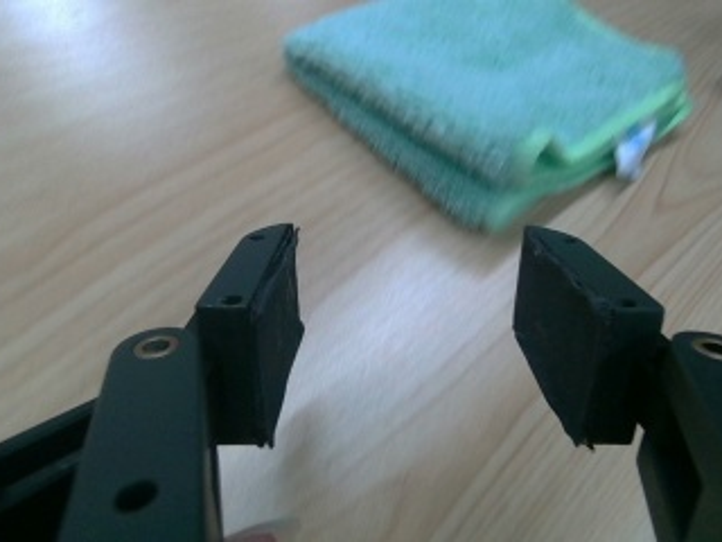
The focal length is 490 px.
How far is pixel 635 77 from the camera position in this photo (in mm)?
189

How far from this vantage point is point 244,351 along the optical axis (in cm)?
7.5

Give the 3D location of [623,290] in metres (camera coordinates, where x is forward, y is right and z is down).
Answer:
(0.073, 0.040, 0.003)

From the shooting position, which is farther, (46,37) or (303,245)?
(46,37)

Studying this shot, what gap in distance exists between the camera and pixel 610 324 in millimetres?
69

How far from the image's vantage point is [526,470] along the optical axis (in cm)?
12.5

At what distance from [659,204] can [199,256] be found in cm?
16.8

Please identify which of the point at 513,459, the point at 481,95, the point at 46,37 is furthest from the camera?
the point at 46,37

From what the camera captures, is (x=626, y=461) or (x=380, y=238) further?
(x=380, y=238)

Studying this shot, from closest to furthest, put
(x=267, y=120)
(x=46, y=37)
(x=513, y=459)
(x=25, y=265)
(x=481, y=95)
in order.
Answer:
(x=513, y=459) → (x=25, y=265) → (x=481, y=95) → (x=267, y=120) → (x=46, y=37)

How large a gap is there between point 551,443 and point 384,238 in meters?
0.08

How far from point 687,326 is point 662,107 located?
0.290 feet

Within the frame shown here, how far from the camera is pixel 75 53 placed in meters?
0.21

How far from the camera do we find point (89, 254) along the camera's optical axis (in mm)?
157

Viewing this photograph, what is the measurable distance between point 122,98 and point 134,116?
13 millimetres

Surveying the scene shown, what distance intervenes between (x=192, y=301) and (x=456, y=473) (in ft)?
0.29

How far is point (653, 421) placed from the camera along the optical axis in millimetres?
69

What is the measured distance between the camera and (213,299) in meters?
0.08

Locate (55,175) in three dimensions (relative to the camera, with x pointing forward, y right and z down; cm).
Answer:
(17.5, -10.8, -3.4)

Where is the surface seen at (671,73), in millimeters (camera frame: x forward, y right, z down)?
(190, 124, -79)

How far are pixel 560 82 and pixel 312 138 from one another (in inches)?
3.93

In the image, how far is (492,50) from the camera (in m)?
0.20
